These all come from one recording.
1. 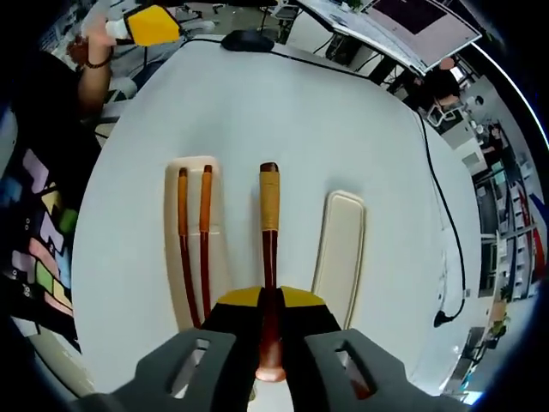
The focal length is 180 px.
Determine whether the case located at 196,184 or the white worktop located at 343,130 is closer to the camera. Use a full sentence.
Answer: Of the case located at 196,184 and the white worktop located at 343,130, nearest the camera position is the case.
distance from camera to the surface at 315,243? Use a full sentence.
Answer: The distance between the camera and the surface at 315,243 comes out to 173 mm.
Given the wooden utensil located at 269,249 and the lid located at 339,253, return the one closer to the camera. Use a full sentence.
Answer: Depth-wise, of the wooden utensil located at 269,249 and the lid located at 339,253, the nearer is the wooden utensil.
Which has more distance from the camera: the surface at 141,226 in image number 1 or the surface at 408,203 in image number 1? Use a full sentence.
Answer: In terms of distance to the camera, between the surface at 408,203 in image number 1 and the surface at 141,226 in image number 1 the larger belongs to the surface at 408,203 in image number 1.
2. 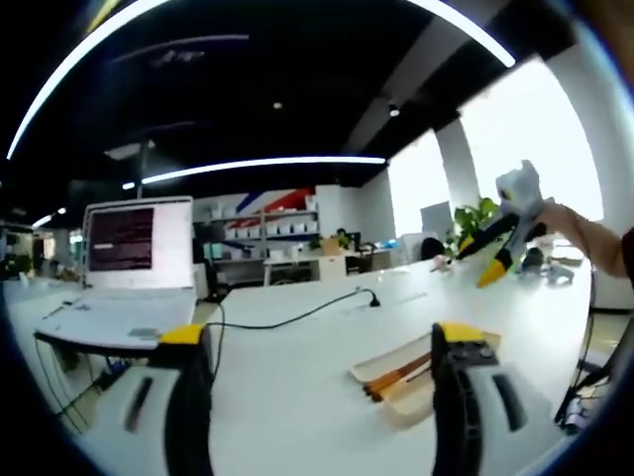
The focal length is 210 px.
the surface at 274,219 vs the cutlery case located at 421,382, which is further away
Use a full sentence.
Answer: As for the surface at 274,219 and the cutlery case located at 421,382, the farther away is the surface at 274,219.
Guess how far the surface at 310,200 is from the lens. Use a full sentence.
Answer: Relative to the camera, the surface at 310,200 sits at a depth of 5234 mm.
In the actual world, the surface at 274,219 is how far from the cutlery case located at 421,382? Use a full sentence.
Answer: The distance separating the surface at 274,219 and the cutlery case located at 421,382 is roughly 5014 mm.
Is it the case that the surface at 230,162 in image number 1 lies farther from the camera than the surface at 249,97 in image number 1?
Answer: no
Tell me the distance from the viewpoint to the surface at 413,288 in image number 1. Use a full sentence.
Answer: The depth at the surface at 413,288 in image number 1 is 189 mm.
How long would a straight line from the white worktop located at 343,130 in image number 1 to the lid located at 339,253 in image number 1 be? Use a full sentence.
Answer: Going straight from the white worktop located at 343,130 in image number 1 to the lid located at 339,253 in image number 1 covers 170 mm.
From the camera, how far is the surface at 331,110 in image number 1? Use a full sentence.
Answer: The surface at 331,110 in image number 1 sits 236 mm from the camera.
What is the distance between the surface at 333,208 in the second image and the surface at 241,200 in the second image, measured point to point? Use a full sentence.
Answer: distance from the surface at 333,208 in the second image to the surface at 241,200 in the second image is roughly 2398 mm
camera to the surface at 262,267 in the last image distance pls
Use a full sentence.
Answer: The surface at 262,267 in the last image sits 4835 mm from the camera.
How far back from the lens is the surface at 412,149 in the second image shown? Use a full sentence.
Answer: The surface at 412,149 in the second image shown lies at roughly 3403 mm from the camera.
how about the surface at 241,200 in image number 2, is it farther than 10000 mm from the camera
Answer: no
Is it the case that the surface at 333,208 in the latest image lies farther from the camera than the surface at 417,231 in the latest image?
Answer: yes
